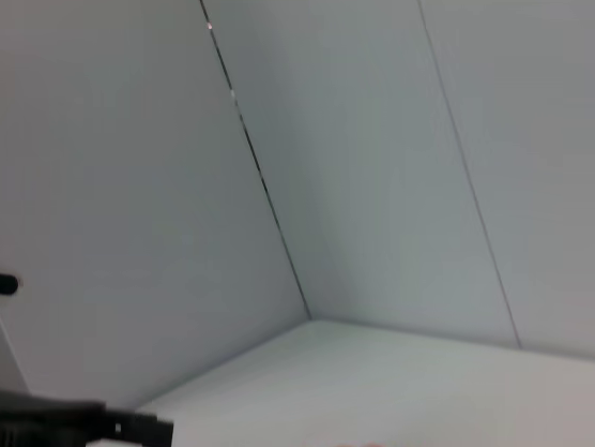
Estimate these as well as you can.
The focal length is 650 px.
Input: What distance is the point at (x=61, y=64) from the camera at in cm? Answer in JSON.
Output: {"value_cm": 85.4}
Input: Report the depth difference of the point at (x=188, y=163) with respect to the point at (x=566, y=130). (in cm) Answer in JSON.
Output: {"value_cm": 39.8}
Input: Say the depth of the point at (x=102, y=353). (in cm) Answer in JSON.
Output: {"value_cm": 83.5}
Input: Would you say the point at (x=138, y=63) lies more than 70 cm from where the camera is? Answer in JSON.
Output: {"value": true}
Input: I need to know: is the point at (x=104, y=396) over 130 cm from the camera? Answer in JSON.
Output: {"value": false}
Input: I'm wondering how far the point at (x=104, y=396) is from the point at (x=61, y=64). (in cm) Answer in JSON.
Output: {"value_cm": 43.3}
